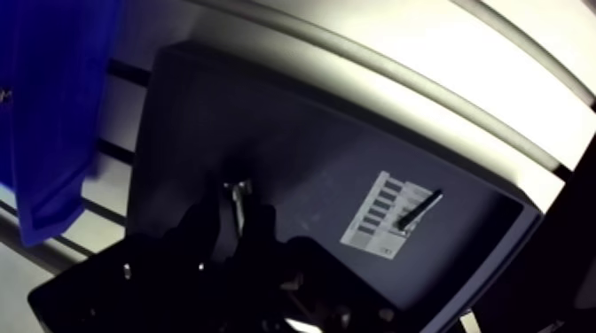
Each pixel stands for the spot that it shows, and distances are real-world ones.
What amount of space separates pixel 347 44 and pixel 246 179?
3.23 inches

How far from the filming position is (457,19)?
0.451ft

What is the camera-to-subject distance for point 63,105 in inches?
5.10

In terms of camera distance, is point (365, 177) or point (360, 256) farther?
point (360, 256)

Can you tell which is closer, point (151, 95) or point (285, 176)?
point (151, 95)

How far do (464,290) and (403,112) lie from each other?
11.3cm

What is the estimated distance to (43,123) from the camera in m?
0.118

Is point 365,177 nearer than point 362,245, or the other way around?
point 365,177

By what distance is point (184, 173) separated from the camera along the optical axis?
17.7 cm

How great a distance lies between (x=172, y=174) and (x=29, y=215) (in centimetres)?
8.2

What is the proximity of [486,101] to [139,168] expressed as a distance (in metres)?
0.181

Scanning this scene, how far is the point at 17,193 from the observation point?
4.37 inches

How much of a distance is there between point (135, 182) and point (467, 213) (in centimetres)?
18.3

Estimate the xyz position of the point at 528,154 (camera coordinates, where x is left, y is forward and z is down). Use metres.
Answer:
(-0.142, 0.171, -0.013)

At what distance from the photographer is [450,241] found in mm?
188

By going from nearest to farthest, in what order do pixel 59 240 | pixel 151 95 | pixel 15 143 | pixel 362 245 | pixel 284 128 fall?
pixel 15 143 < pixel 151 95 < pixel 284 128 < pixel 362 245 < pixel 59 240

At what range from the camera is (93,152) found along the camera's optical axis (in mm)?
182

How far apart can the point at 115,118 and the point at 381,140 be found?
14.6cm

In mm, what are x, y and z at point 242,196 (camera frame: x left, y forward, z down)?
(26, 167, 10)

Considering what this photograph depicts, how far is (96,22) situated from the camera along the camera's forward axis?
0.127m

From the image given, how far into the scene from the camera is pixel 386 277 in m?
0.204

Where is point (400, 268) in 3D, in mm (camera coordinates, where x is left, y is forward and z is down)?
(-66, 200, 58)

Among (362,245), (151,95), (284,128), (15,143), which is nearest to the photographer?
(15,143)
